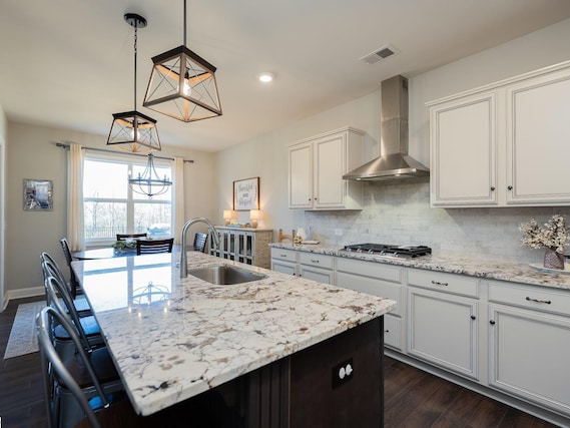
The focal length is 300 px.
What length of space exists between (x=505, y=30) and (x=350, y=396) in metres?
2.76

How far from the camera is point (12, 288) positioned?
15.0 ft

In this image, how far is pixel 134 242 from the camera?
4017mm

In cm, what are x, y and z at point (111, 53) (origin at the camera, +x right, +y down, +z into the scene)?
(-149, -138, 264)

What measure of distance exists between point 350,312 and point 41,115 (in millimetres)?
5065

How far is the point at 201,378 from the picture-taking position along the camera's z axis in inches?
28.2

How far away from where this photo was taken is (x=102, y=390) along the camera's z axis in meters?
1.20

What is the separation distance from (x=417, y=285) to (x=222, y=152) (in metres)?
4.87

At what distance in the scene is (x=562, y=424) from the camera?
71.4 inches

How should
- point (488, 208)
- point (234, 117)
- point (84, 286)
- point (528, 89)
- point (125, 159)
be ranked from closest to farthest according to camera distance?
point (84, 286) < point (528, 89) < point (488, 208) < point (234, 117) < point (125, 159)

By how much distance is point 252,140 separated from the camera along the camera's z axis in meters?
5.41

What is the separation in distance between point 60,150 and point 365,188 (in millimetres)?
4780

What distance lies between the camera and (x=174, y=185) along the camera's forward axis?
5.96 meters

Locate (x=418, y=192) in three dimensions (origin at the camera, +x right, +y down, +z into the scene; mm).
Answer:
(1337, -211, 3036)

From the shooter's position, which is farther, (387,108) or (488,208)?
(387,108)

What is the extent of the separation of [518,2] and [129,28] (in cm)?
272

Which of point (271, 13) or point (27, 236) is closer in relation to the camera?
point (271, 13)

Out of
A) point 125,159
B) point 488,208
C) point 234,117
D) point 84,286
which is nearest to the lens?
point 84,286

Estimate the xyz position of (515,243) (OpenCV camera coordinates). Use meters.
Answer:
(1.82, 0.23, 2.38)

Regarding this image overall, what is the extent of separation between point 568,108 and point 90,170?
6.10m

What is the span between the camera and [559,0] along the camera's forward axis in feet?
6.48

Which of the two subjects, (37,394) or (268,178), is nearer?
(37,394)

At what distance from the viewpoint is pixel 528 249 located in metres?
2.32
